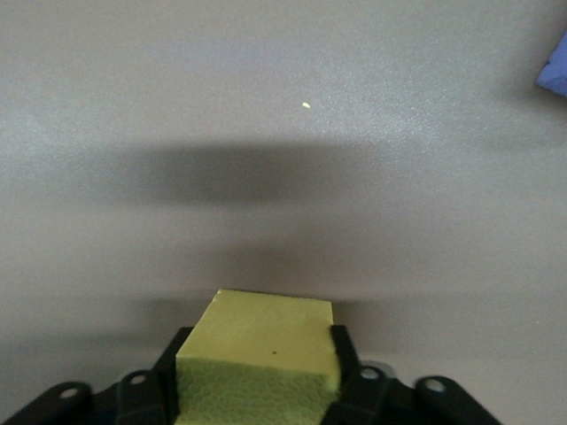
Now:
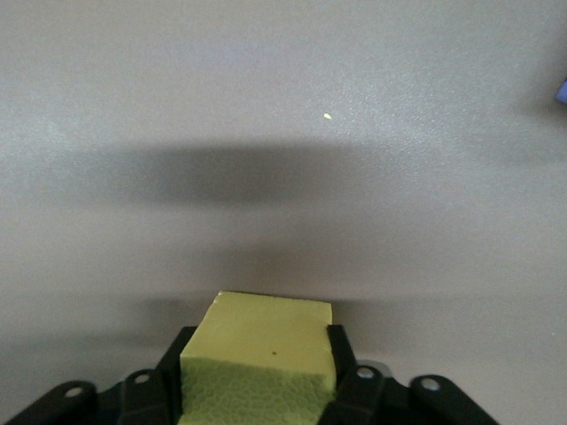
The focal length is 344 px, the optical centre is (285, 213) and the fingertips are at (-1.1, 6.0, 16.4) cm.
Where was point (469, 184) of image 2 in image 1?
[450, 172]
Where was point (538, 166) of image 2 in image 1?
[519, 152]
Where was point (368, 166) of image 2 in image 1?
[349, 154]
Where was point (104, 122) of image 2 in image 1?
[101, 122]
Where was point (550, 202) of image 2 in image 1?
[533, 189]
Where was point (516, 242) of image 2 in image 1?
[498, 229]
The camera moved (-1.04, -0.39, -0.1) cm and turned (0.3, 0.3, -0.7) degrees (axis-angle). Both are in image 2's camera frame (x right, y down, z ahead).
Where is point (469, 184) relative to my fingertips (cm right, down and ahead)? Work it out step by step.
Same point in image 1: (450, 172)
Lens distortion: small
Corrected for the turn = (450, 172) rotated by (-0.3, -0.3, 0.7) degrees = (448, 176)
Shift in x = 448 - 469 = -21 px
Pixels from centre = 448 - 285 = 163 px
Depth = (focal length × move right - pixels from centre × move ahead) / shift = (344 × (-1.04) - 163 × (-0.1)) / (-21) = (-357.76 - (-16.3)) / (-21) = -341.46 / (-21) = 16.3 cm
Right of the camera = (x - centre x) × depth / focal length = (469 - 285) × 16.3 / 344 = 8.7 cm
Down from the camera = (y - centre y) × depth / focal length = (184 - 213) × 16.3 / 344 = -1.4 cm
From the fingertips = (right, down, depth) - fingertips = (8.7, -1.4, 16.3) - (-1.1, 6.0, 16.4) = (9.8, -7.4, -0.1) cm
Between the fingers? no
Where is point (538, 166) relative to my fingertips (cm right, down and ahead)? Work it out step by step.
Same point in image 1: (519, 152)
Lens distortion: small
Corrected for the turn = (519, 152) rotated by (-0.3, -0.3, 0.7) degrees = (517, 157)
Shift in x = 517 - 538 = -21 px
Pixels from centre = 517 - 285 = 232 px
Depth = (focal length × move right - pixels from centre × move ahead) / shift = (344 × (-1.04) - 232 × (-0.1)) / (-21) = (-357.76 - (-23.2)) / (-21) = -334.56 / (-21) = 15.9 cm
Right of the camera ≈ 11.8 cm
Down from the camera ≈ -2.3 cm
From the fingertips = (right, down, depth) - fingertips = (11.8, -2.3, 15.9) - (-1.1, 6.0, 16.4) = (12.9, -8.3, -0.5) cm
Between the fingers? no
